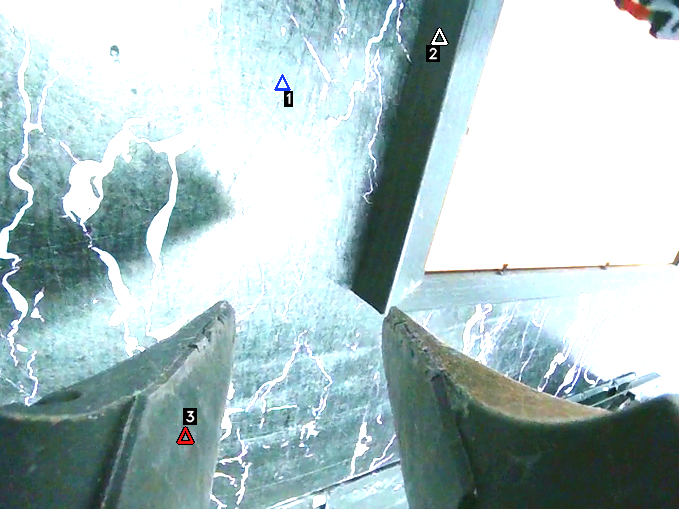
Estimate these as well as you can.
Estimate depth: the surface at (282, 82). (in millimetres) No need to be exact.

Around 171 millimetres.

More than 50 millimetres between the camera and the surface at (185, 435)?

yes

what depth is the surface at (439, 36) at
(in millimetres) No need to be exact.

192 millimetres, roughly.

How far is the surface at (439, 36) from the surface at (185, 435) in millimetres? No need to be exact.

Just about 178 millimetres.

